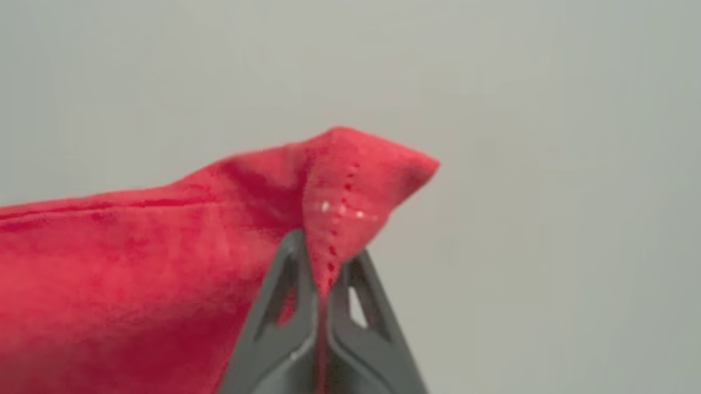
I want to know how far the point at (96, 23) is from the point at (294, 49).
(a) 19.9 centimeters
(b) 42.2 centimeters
a

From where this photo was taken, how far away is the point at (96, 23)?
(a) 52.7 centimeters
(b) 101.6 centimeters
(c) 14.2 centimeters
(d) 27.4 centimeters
a

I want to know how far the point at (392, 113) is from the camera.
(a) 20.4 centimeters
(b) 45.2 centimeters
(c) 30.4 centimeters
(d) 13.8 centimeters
b

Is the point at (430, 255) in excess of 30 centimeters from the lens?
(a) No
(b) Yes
b

